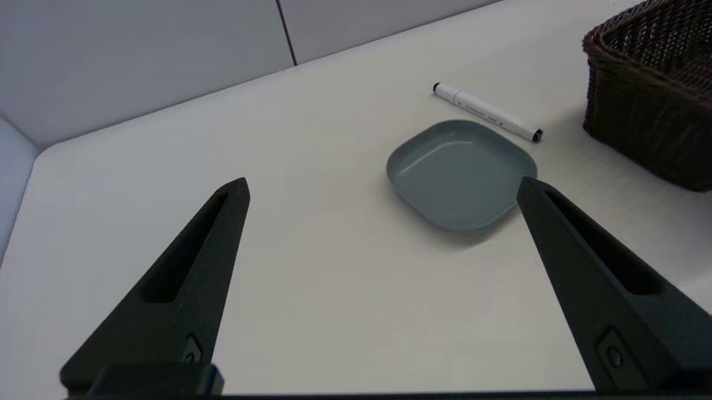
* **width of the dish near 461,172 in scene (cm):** 13.6
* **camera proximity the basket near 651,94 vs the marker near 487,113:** basket
